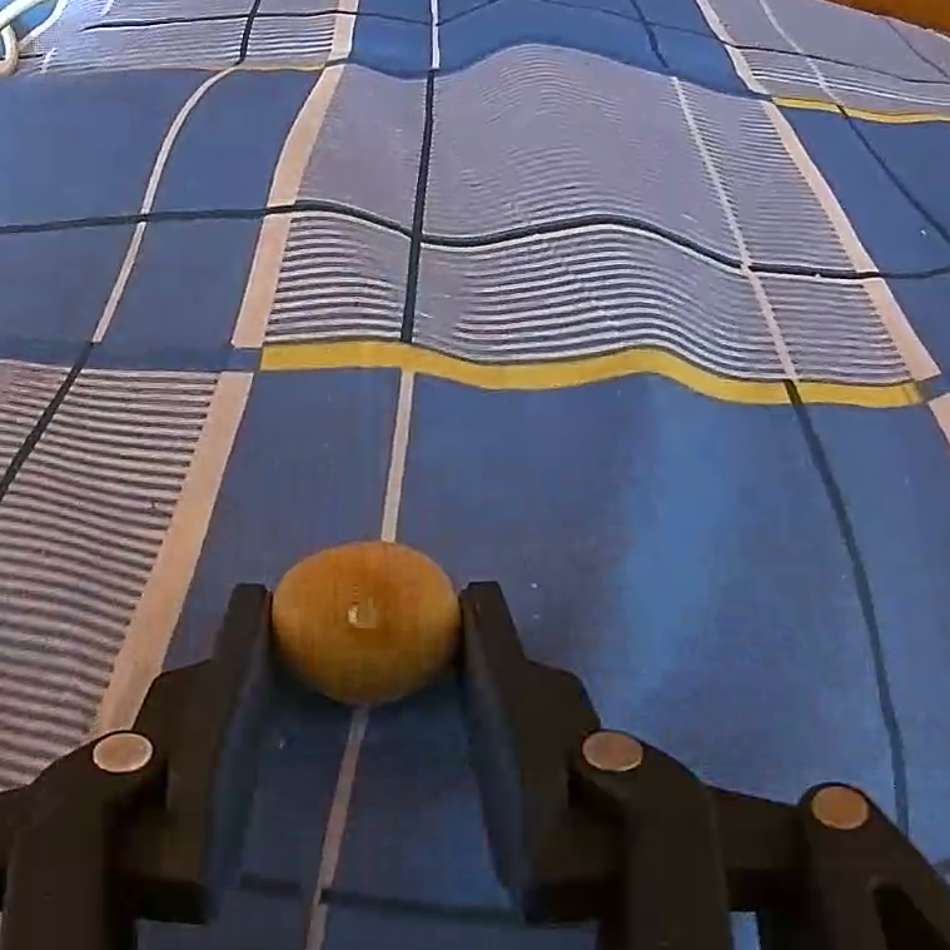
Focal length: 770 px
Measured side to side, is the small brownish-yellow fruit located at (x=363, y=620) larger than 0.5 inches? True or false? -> True
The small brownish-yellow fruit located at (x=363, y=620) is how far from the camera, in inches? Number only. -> 4.3
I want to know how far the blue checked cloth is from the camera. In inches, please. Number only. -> 6.2
